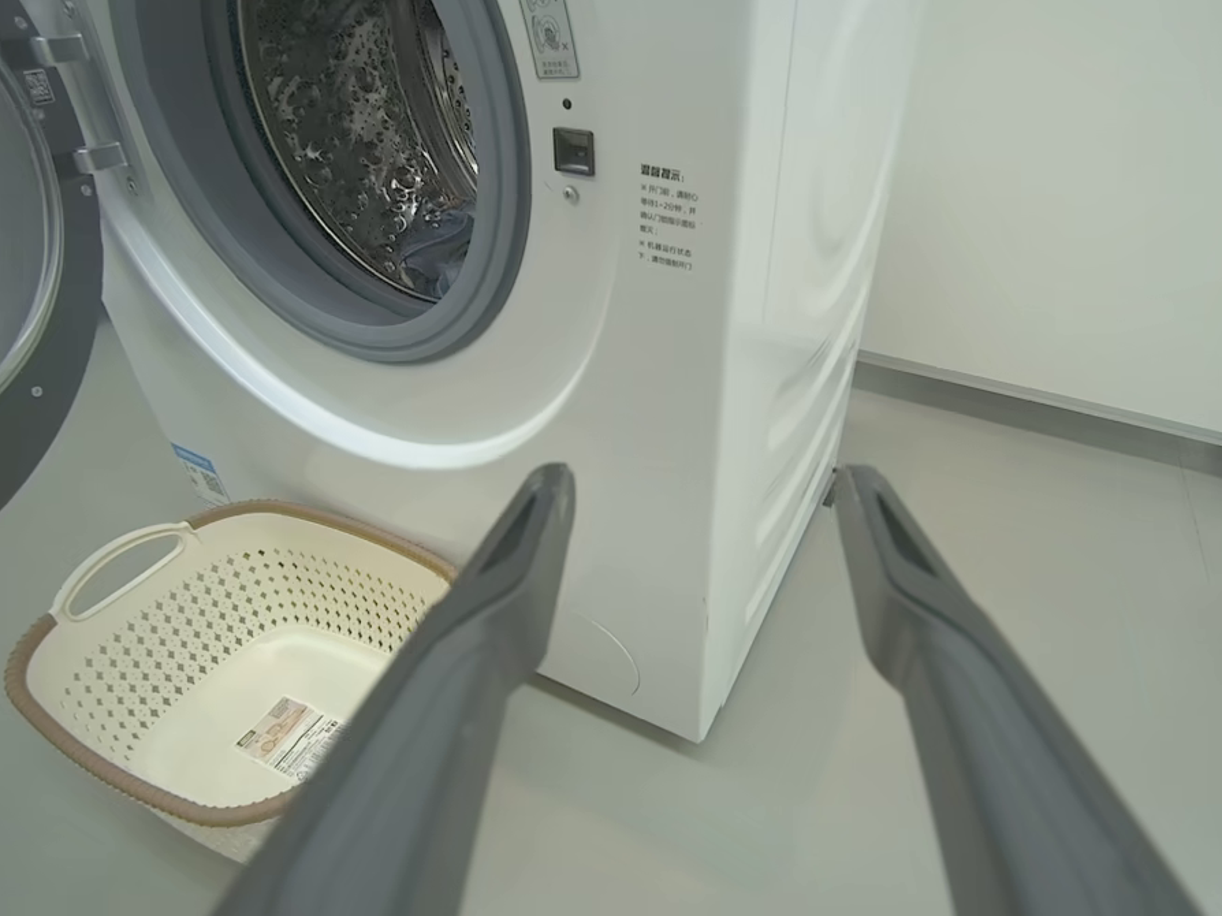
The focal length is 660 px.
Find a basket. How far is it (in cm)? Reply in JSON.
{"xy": [190, 685], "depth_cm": 59.1}
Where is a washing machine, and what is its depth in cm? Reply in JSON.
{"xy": [433, 254], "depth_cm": 58.4}
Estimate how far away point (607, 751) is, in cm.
58.0
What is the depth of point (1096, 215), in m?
0.805
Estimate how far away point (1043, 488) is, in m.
0.909
